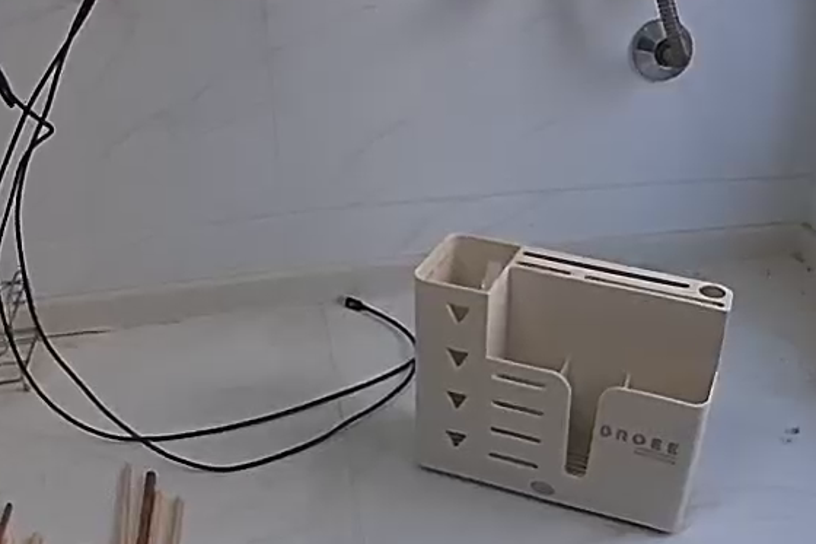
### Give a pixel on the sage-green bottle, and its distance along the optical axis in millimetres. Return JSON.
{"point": null, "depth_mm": null}

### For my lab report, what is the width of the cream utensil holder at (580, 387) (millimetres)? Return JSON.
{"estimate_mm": 208}

